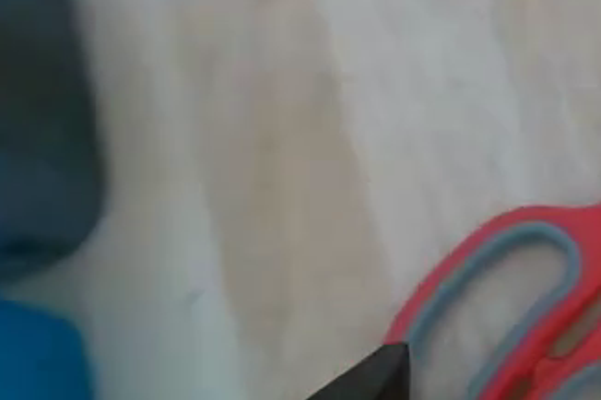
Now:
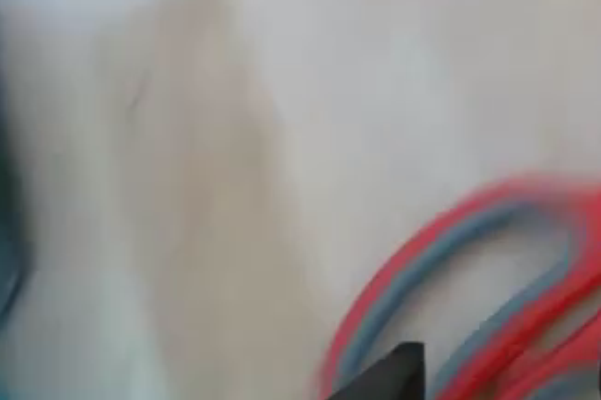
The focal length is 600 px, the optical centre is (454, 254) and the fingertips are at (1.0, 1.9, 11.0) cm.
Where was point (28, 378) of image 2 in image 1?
[102, 305]
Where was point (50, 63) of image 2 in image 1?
[128, 9]
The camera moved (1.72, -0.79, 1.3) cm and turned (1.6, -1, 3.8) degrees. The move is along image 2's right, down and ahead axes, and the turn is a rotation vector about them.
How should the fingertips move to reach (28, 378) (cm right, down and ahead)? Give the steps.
Match in image 1: (102, 305)
Lens distortion: small
With the camera's turn undone = (102, 305) rotated by (-1.6, 1, -3.8) degrees = (119, 344)
Disparity in x = 119 - 28 = 91 px
Pixels from centre = 119 - 454 = -335 px
Depth = (focal length × move right - pixels from centre × move ahead) / disparity = (600 × 1.72 - (-335) × 1.3) / 91 = (1032 - (-435.5)) / 91 = 1467.5 / 91 = 16.1 cm
Right of the camera ≈ -11.6 cm
Down from the camera ≈ 3.4 cm
From the fingertips = (right, down, depth) - fingertips = (-11.6, 3.4, 16.1) - (1.0, 1.9, 11.0) = (-12.6, 1.5, 5.1) cm
Between the fingers? no
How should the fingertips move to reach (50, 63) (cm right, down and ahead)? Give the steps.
Match in image 1: (128, 9)
Lens distortion: small
With the camera's turn undone = (128, 9) rotated by (-1.6, 1, -3.8) degrees = (130, 52)
Disparity in x = 130 - 50 = 80 px
Pixels from centre = 130 - 454 = -324 px
Depth = (focal length × move right - pixels from centre × move ahead) / disparity = (600 × 1.72 - (-324) × 1.3) / 80 = (1032 - (-421.2)) / 80 = 1453.2 / 80 = 18.2 cm
Right of the camera ≈ -12.5 cm
Down from the camera ≈ -5.9 cm
From the fingertips = (right, down, depth) - fingertips = (-12.5, -5.9, 18.2) - (1.0, 1.9, 11.0) = (-13.5, -7.8, 7.2) cm
Between the fingers? no
